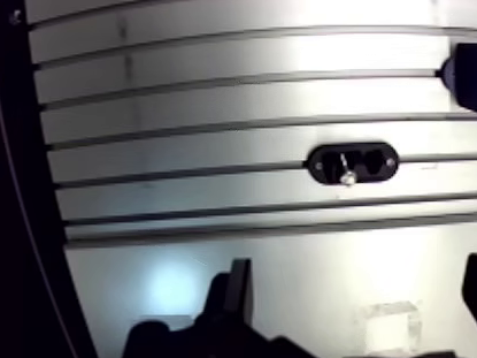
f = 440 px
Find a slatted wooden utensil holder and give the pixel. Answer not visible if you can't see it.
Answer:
not visible
Find a slotted aluminium table. Give the pixel, then the depth in inches. Answer not visible if you can't see it.
Answer:
143,123, 19 in
What would the low matte-black oval holder measure tip to tip (inches)? Tell me briefly. Answer not visible if you can't see it.
Answer:
4 in end to end.
